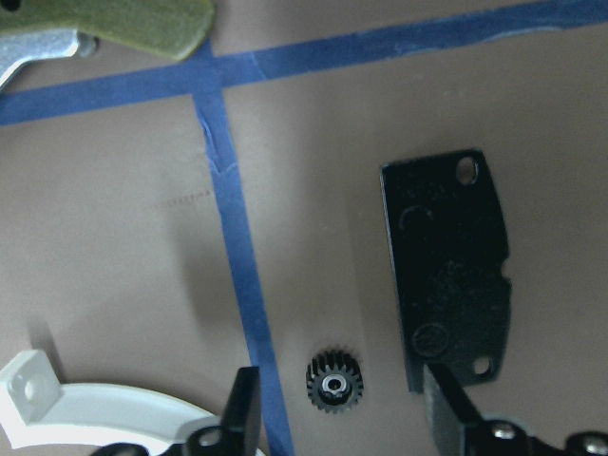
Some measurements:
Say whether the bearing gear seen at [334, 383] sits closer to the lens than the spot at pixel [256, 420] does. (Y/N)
N.
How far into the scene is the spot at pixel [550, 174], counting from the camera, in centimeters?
About 16 cm.
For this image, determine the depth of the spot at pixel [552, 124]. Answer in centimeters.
About 15 cm.
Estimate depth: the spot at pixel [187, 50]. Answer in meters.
About 0.13 m.
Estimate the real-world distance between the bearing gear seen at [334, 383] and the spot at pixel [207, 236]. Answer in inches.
About 3 in.
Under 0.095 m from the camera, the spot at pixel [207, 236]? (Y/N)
N.
